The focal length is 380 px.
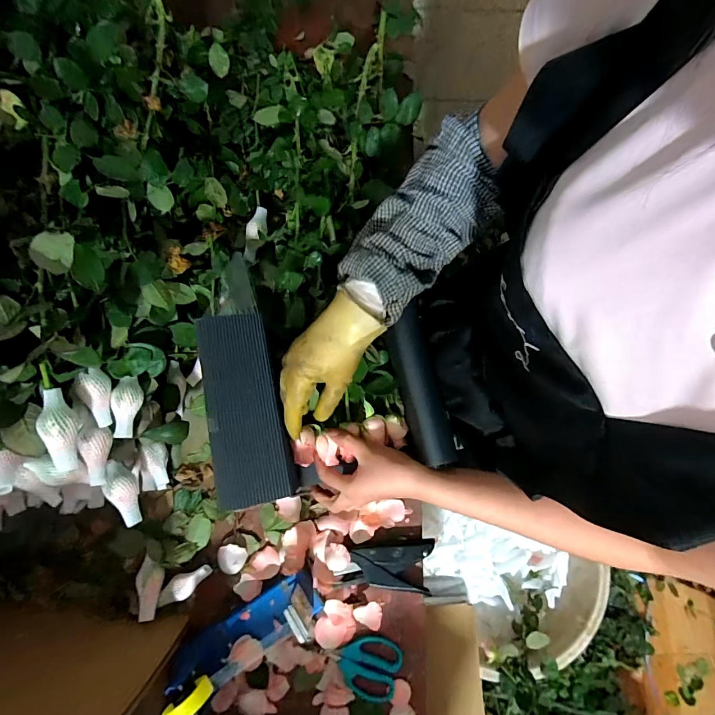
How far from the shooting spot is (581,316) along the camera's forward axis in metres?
0.23

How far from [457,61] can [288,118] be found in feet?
2.30

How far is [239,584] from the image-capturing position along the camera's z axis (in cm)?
55.1

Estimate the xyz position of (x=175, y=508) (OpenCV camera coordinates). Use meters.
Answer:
(-0.272, 0.226, 0.565)

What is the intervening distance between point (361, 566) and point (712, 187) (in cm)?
55.2

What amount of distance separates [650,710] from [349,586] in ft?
5.05

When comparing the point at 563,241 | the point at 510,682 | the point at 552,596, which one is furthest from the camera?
the point at 552,596

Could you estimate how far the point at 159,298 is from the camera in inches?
18.56

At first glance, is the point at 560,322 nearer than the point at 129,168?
Yes

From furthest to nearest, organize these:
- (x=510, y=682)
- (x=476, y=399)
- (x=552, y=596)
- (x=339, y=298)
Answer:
1. (x=552, y=596)
2. (x=510, y=682)
3. (x=476, y=399)
4. (x=339, y=298)

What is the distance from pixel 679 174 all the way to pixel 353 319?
10.77 inches

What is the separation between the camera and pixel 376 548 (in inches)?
21.61

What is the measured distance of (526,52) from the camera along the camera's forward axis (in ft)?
0.81

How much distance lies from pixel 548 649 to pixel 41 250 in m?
1.33

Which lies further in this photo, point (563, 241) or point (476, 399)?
point (476, 399)

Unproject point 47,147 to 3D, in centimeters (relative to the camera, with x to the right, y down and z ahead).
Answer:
(-36.6, -24.7, 44.6)

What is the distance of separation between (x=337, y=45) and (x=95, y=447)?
28.46 inches

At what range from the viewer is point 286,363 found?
1.381 feet

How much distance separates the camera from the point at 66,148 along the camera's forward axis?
45.2cm

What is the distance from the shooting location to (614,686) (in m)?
1.26

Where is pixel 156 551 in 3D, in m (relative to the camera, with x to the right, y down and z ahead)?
(-0.289, 0.280, 0.545)

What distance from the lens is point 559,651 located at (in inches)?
38.10

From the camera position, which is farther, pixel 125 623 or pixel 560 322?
pixel 125 623
